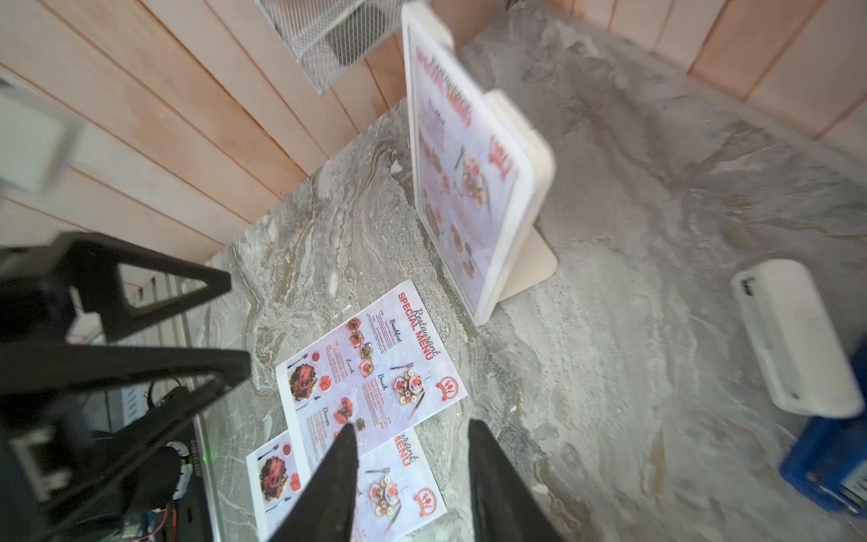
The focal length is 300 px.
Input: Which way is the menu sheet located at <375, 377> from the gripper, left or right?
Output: Left.
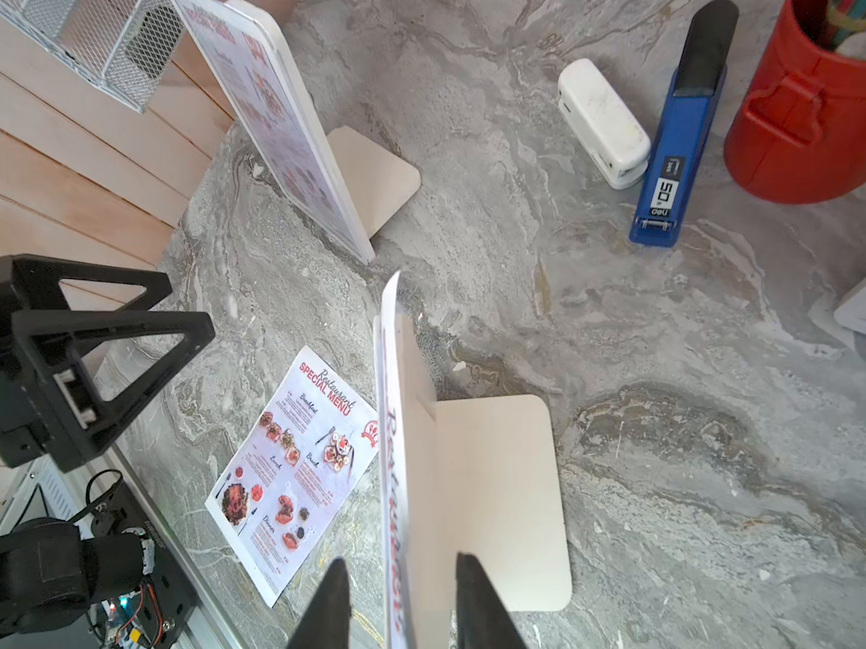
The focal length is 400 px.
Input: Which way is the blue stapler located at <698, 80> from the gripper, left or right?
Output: Right.
